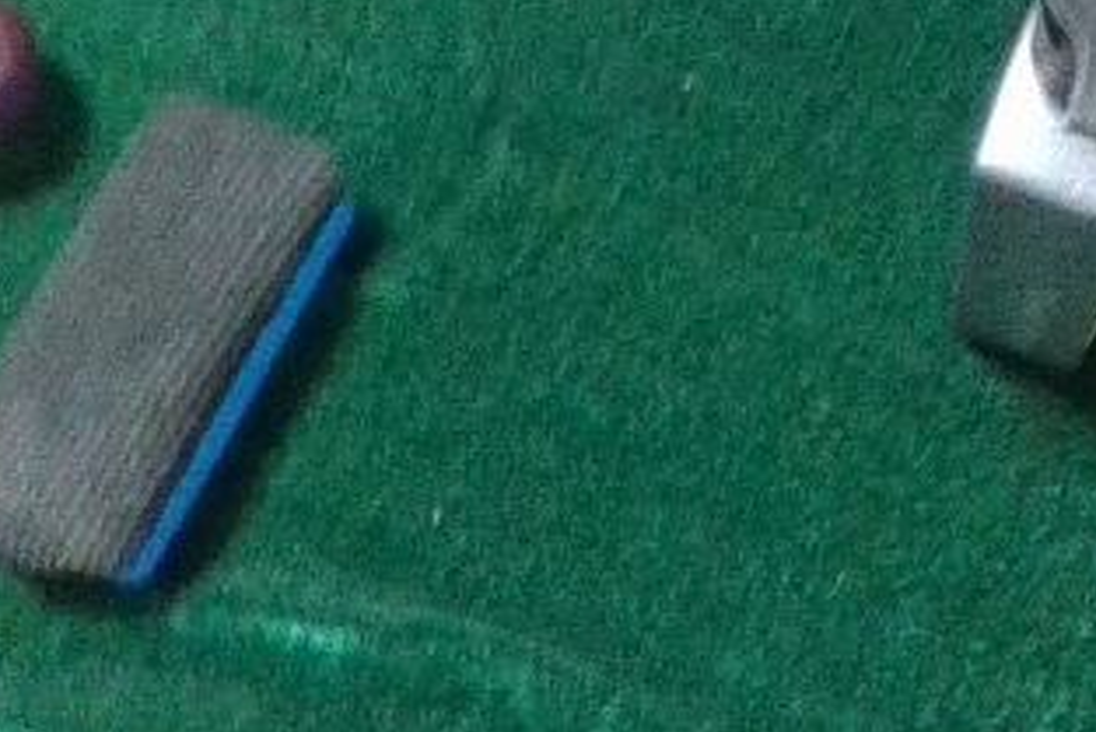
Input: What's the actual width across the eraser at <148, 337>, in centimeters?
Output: 5.9 cm
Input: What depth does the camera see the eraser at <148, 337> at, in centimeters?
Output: 49.7 cm
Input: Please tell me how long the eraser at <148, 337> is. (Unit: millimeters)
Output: 121 mm
